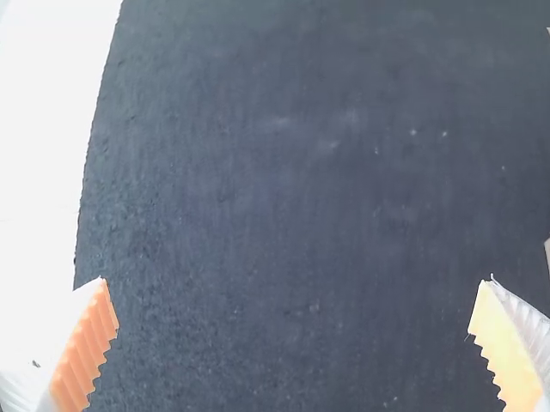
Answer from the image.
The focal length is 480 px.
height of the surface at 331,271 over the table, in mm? 0 millimetres.
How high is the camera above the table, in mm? 326 millimetres.
